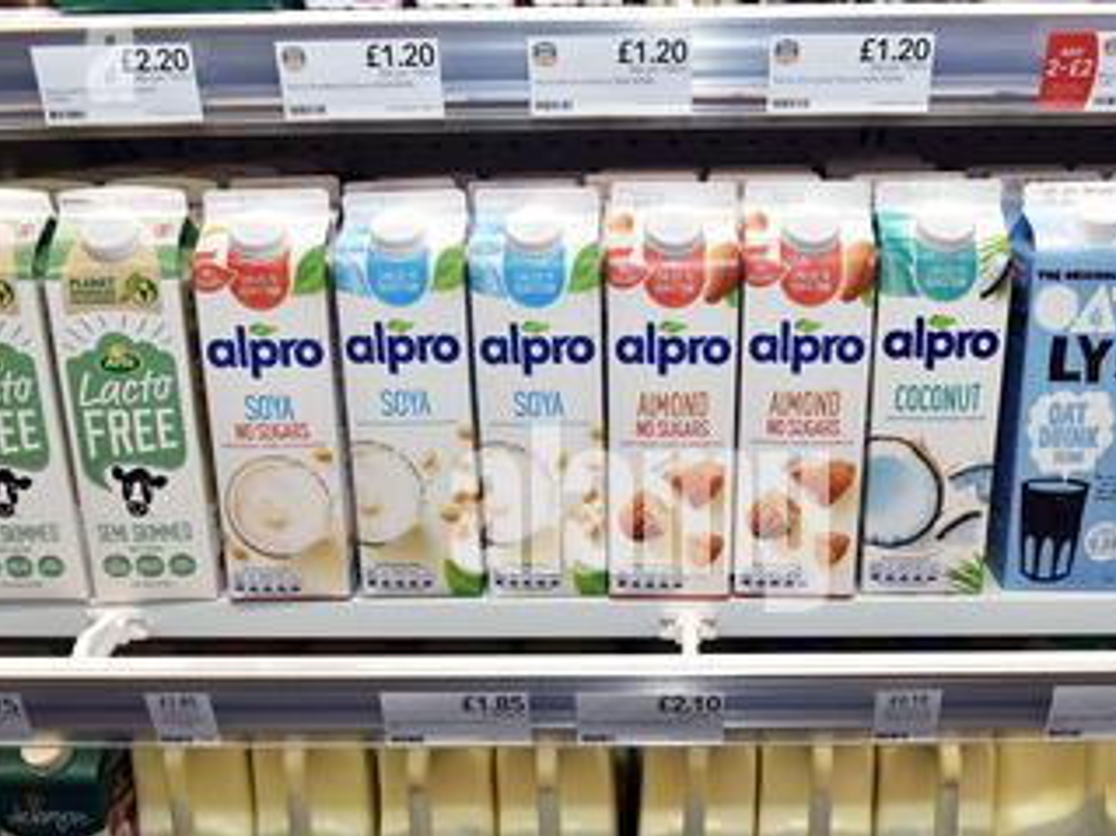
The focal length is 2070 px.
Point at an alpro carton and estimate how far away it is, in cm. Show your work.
Pixel: (802, 386)
Opposite edges: (792, 592), (813, 183)
Span in the image = √((813 - 792)² + (592 - 183)²) = 410 px
True span ≈ 23.2 cm
Depth = focal length · true span / span in the image = 2070 · 23.2 / 410 = 117.1 cm
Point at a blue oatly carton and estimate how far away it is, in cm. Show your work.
Pixel: (1075, 386)
Opposite edges: (1054, 589), (1096, 183)
Span in the image = √((1096 - 1054)² + (589 - 183)²) = 408 px
True span ≈ 23.1 cm
Depth = focal length · true span / span in the image = 2070 · 23.1 / 408 = 117.2 cm
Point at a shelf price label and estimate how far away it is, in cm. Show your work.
Pixel: (848, 75)
Opposite edges: (767, 75), (932, 71)
Span in the image = √((932 - 767)² + (75 - 71)²) = 165 px
True span ≈ 8.8 cm
Depth = focal length · true span / span in the image = 2070 · 8.8 / 165 = 110.4 cm
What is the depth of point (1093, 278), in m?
1.146
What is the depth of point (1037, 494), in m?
1.199
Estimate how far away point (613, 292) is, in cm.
115.3
